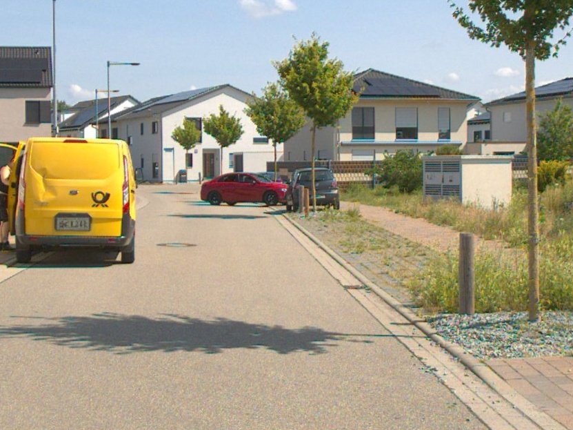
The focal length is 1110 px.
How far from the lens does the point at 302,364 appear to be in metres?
9.40

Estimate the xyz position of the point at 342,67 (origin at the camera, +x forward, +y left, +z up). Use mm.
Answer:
(35356, -1773, 4475)

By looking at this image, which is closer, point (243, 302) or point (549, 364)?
point (549, 364)

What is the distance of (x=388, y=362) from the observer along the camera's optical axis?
9394 mm

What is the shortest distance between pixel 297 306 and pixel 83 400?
570 centimetres

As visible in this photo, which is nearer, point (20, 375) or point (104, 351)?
point (20, 375)

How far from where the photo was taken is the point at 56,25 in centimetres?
3327

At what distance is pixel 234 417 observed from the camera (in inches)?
286

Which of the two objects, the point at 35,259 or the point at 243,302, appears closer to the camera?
the point at 243,302

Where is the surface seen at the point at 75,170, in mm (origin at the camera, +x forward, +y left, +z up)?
(17704, 3376, 679)

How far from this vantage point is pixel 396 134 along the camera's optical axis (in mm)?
76579

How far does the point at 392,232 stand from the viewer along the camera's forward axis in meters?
26.2

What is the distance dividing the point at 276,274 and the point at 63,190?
3643mm

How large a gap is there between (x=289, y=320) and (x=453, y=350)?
7.65ft

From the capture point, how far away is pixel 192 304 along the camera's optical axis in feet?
43.5

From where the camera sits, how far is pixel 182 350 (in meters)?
9.90

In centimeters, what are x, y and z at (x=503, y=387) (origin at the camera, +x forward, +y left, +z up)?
(829, -159, -120)

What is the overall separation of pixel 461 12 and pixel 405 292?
4763mm

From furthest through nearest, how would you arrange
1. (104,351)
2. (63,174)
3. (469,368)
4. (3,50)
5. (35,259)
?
(3,50) > (35,259) > (63,174) > (104,351) > (469,368)

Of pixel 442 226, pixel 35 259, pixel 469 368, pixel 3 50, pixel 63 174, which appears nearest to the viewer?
pixel 469 368

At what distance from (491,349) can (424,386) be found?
170cm

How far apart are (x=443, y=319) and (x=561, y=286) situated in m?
1.64

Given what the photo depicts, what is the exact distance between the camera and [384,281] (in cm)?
1602
